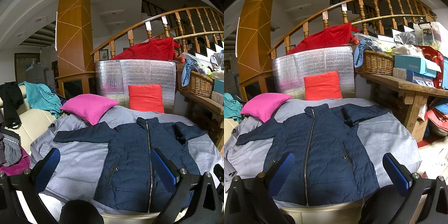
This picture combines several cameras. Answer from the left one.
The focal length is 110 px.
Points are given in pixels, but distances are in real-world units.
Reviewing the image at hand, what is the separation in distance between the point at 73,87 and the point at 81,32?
695 mm

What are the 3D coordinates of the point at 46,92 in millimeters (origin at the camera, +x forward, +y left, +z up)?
(910, 657, 205)

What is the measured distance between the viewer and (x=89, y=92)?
1220mm

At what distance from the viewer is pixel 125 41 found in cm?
352.1

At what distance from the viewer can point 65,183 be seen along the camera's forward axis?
13.39 inches

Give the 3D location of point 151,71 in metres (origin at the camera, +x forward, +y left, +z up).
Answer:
(1.143, -0.477, 0.483)

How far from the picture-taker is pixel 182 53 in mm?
719

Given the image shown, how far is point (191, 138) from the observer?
1.823 feet

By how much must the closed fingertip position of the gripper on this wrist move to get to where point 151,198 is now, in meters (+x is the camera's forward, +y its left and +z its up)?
(0.139, -0.160, -0.260)

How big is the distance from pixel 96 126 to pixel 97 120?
3.64 inches

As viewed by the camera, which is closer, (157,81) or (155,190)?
(155,190)

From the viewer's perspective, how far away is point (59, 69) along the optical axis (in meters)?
1.13

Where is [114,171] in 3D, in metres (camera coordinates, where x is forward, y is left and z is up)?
(0.388, -0.013, -0.242)

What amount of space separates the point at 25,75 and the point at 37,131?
431.6 centimetres

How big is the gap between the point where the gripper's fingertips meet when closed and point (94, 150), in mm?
447

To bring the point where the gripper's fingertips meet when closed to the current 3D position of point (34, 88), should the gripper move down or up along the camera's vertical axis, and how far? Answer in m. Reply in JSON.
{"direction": "up", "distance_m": 0.272}

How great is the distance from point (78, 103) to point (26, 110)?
47.0cm

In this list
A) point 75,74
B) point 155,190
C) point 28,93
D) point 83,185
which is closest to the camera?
point 155,190

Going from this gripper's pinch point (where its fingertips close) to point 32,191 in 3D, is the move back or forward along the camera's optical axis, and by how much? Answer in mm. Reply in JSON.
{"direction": "back", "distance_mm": 90}

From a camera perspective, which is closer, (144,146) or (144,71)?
(144,146)

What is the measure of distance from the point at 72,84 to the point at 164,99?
115.7 centimetres

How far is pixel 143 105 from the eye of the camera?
110.5 centimetres

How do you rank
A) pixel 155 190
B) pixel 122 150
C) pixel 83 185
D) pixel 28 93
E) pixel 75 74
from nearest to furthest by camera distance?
pixel 155 190
pixel 83 185
pixel 122 150
pixel 28 93
pixel 75 74

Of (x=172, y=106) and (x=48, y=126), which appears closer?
(x=48, y=126)

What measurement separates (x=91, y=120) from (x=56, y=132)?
286 mm

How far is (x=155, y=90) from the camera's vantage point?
114.8 centimetres

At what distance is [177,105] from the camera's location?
120.8 centimetres
